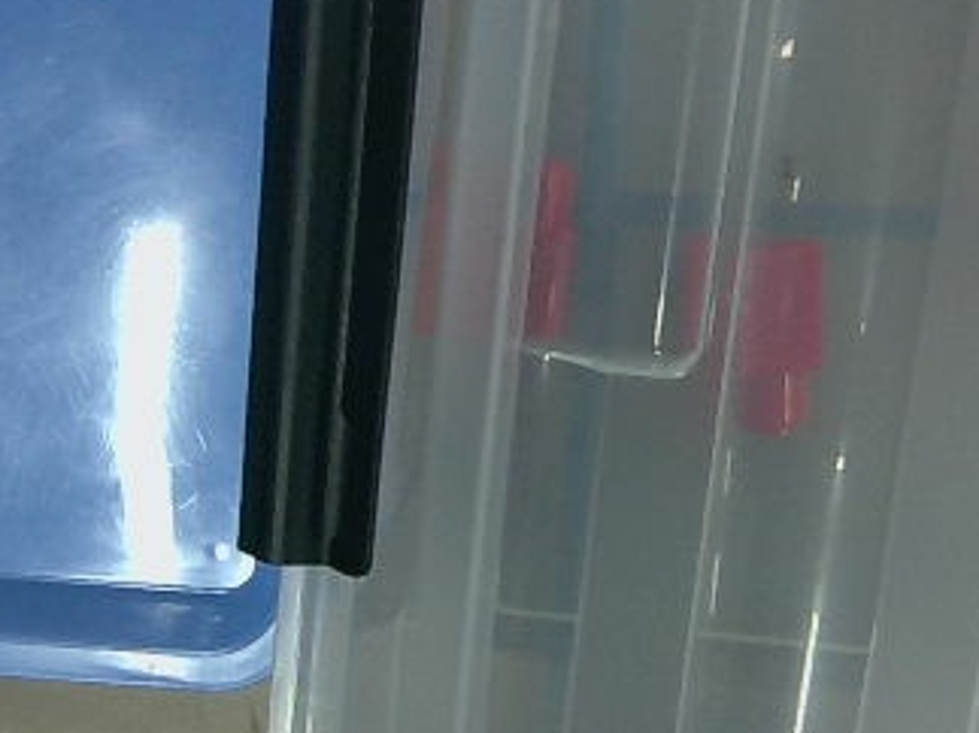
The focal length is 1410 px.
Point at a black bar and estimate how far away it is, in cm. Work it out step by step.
Location: (337, 146)
Endpoints: (267, 122), (409, 132)
Size in pixels = sqrt((409 - 267)^2 + (132 - 122)^2) = 142 px
Actual size: about 2.7 cm
Distance from the camera = focal length * actual size / size in pixels = 1410 * 2.7 / 142 = 26.8 cm
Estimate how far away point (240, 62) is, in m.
0.435
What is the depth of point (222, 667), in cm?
44.5
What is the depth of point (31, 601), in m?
0.458
